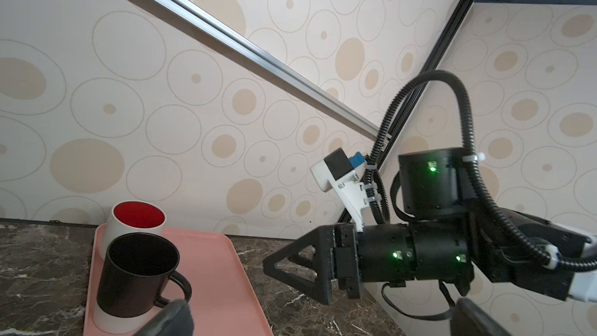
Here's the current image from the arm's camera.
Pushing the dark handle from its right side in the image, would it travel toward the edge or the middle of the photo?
the edge

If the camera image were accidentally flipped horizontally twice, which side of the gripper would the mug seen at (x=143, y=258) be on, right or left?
left

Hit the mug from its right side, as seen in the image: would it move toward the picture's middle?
no

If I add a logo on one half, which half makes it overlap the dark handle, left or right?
left

